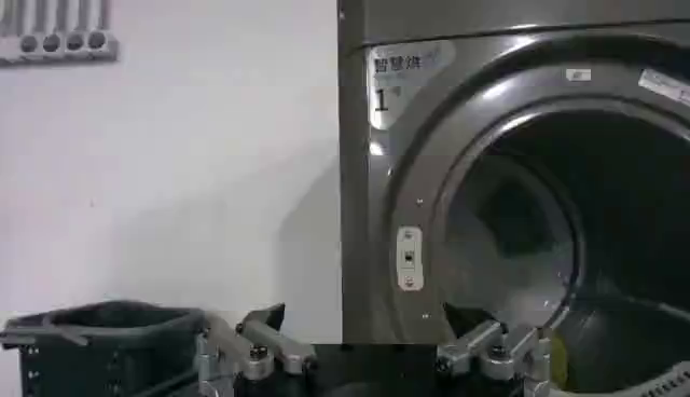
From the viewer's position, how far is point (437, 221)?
145 mm

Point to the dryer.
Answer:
(377, 216)

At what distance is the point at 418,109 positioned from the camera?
14.5 centimetres

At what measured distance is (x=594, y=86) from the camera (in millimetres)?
143

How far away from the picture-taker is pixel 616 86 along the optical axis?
0.142 metres
